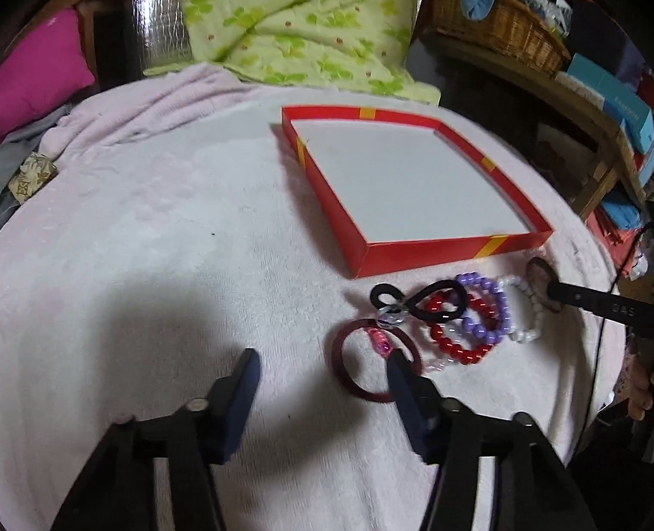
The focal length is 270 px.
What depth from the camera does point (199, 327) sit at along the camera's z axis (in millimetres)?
142

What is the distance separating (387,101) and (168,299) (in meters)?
0.598

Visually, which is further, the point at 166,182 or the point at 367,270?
the point at 166,182

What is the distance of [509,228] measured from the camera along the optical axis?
0.806 ft

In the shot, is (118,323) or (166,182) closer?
(118,323)

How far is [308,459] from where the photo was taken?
10.7cm

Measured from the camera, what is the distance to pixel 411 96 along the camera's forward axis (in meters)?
0.583

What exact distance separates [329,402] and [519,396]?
140mm

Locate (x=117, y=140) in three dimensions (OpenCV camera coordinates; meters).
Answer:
(-0.378, -0.241, 0.330)

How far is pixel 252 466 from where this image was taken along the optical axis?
0.327 feet

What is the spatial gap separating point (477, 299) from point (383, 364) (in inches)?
3.60

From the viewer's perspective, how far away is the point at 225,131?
0.315m

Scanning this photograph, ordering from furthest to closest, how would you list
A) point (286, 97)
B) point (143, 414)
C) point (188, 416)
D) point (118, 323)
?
point (286, 97) → point (118, 323) → point (143, 414) → point (188, 416)

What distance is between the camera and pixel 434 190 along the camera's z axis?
0.835 feet

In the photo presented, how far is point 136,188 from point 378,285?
0.256m

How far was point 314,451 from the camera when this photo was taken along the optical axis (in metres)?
0.109

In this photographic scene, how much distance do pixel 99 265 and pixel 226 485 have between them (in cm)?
18.6

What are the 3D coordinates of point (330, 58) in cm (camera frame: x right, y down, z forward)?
(1.5, -60.9, 60.0)

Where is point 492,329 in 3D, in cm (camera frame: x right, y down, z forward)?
(12.0, 4.4, 16.0)

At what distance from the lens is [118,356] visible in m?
0.119

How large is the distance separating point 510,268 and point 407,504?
21.4cm

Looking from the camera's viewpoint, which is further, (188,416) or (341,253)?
(341,253)

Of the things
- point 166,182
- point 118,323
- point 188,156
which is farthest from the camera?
point 188,156
